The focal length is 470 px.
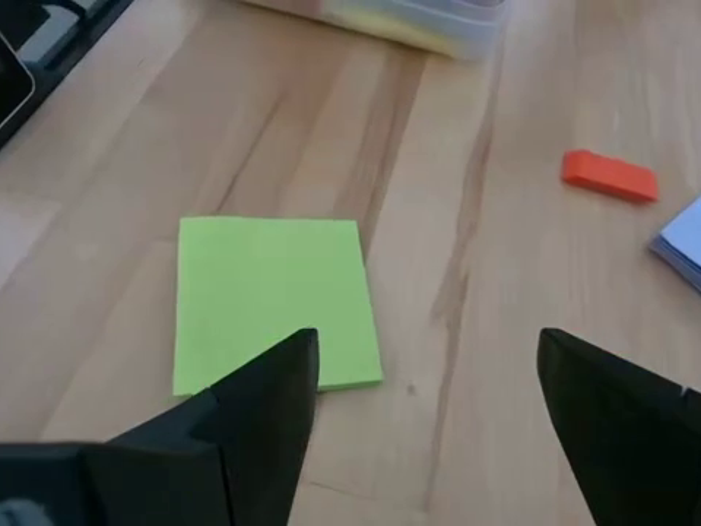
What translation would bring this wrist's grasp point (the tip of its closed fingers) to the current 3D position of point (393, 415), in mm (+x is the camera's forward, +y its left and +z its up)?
(74, 1, -40)

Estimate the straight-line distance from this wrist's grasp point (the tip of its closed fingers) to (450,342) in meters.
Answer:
0.094

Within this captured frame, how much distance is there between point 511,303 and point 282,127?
5.82 inches

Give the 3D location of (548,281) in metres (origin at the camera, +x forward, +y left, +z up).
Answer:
(0.215, -0.092, -0.008)

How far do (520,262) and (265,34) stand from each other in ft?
0.672

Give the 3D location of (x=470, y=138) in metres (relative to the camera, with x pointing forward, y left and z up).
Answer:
(0.258, -0.067, 0.069)

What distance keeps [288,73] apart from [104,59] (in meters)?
0.102

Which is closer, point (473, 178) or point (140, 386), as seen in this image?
point (140, 386)

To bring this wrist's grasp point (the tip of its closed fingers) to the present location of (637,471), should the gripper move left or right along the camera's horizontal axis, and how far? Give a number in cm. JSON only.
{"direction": "right", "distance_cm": 2.6}

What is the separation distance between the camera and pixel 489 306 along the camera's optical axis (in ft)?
0.679

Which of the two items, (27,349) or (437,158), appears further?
(437,158)

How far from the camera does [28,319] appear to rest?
0.195 metres

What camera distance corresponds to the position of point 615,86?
0.941 feet

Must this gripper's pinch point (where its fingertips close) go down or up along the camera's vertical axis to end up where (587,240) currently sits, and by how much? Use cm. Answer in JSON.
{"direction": "up", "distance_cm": 3.1}

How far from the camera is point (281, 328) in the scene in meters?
0.185

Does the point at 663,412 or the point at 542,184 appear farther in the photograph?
the point at 542,184

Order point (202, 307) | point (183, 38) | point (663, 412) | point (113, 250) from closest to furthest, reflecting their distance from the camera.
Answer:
point (663, 412), point (202, 307), point (113, 250), point (183, 38)

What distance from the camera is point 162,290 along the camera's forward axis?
20.4 cm

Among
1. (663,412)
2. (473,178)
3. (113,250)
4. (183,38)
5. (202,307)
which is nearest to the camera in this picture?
(663,412)

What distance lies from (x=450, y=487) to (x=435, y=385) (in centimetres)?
3.8

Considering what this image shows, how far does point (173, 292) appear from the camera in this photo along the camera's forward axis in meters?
0.204

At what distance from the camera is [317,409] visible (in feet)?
0.596

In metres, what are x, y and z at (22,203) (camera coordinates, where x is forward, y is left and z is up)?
(0.222, 0.148, 0.027)

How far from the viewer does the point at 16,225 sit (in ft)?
0.710

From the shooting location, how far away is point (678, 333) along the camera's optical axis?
20.4 centimetres

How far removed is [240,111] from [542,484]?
0.227 meters

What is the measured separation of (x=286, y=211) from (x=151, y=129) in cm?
8.7
